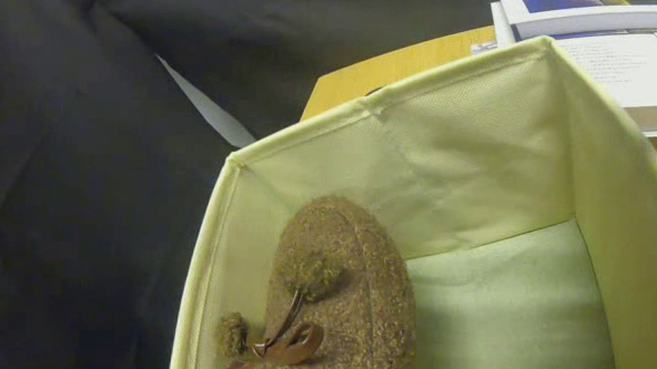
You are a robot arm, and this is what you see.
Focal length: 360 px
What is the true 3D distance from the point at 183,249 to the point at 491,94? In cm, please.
69.4 centimeters
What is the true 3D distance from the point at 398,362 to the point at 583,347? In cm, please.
13.8 centimeters
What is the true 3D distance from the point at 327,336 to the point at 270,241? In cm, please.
9.7 centimeters
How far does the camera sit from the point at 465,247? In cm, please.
23.9 centimeters
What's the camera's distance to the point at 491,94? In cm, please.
15.1 centimeters
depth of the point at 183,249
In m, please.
0.703 meters
